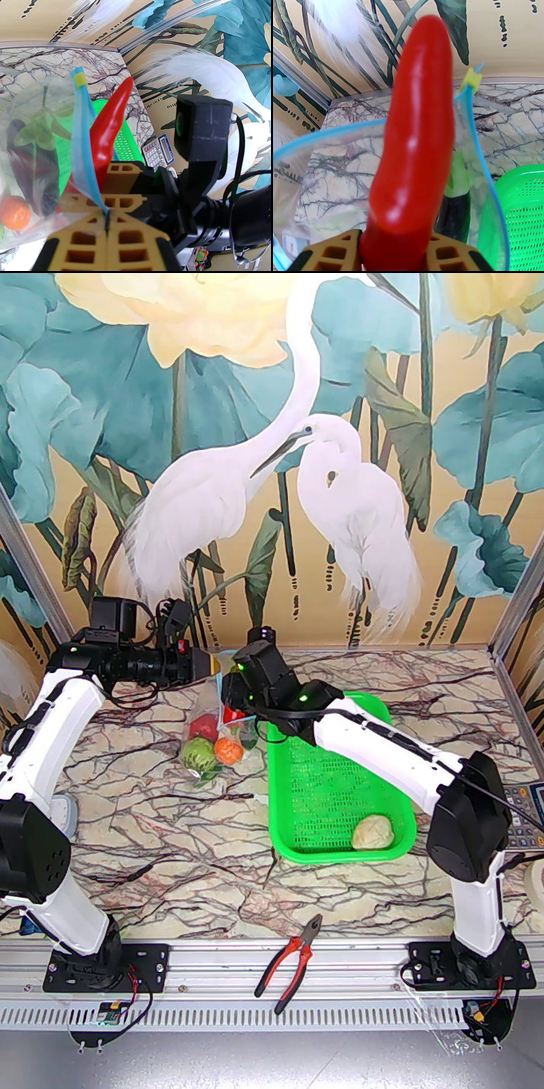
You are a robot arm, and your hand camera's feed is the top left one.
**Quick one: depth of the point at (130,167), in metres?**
0.166m

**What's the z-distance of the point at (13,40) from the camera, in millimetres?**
337mm

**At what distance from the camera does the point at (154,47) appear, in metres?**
0.747m

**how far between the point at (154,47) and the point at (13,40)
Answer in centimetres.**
60.6cm

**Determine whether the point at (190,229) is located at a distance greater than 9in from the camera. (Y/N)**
N

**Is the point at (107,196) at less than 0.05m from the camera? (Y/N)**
N

